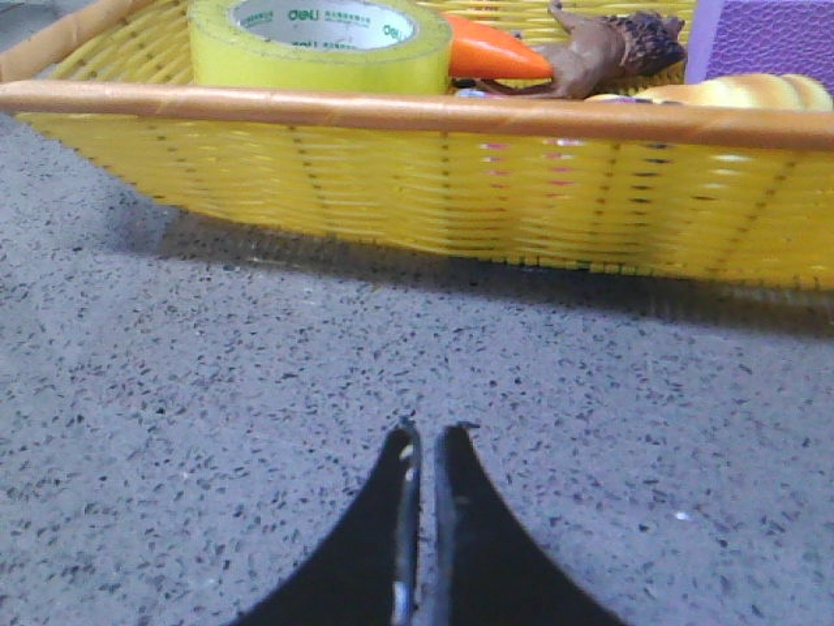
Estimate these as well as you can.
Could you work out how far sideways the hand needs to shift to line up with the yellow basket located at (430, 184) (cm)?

0.3 cm to the right

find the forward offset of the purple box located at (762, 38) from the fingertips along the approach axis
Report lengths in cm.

approx. 21.3 cm

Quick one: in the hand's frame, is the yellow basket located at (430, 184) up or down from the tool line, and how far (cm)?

3.6 cm up

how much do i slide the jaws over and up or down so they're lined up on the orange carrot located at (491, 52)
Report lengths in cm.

3.8 cm to the right, 7.4 cm up

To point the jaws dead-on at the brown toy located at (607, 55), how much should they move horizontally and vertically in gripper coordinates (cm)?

10.1 cm to the right, 7.2 cm up

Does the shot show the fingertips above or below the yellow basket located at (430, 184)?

below

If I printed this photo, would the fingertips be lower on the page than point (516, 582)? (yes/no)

no

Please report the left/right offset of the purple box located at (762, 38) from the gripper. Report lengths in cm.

15.6 cm to the right

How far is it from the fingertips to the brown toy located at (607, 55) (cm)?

approx. 29.0 cm

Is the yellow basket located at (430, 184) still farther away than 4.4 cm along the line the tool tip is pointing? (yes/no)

yes

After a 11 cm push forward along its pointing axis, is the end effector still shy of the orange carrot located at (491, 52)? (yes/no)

yes

